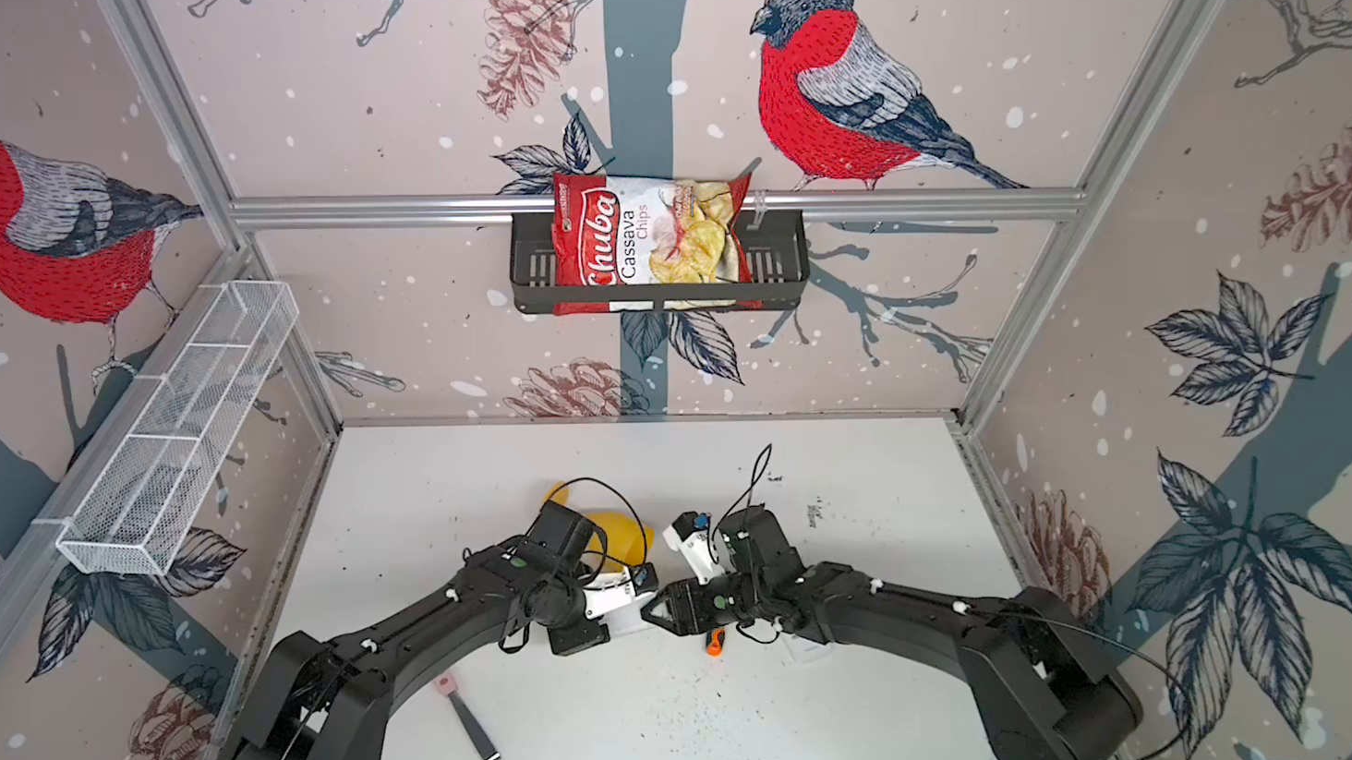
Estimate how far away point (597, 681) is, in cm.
91.2
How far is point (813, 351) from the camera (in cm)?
118.2
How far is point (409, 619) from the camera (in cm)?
54.0
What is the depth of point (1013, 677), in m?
0.477
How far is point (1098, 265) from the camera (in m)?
0.978
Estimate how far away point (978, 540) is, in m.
1.072
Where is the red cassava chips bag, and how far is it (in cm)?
(618, 240), 88.4 cm
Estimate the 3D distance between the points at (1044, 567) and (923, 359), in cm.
39.6
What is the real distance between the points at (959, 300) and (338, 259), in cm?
98.5
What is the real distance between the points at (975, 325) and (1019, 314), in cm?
6.4
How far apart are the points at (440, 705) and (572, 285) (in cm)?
58.8
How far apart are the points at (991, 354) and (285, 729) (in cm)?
119.7
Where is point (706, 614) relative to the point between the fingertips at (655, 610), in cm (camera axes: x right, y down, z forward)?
5.8, -1.2, -8.5
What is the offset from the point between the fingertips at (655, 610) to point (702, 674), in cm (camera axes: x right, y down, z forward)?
6.6, 9.2, 2.4
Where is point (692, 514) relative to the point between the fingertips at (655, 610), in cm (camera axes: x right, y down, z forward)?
4.4, -13.1, -4.6
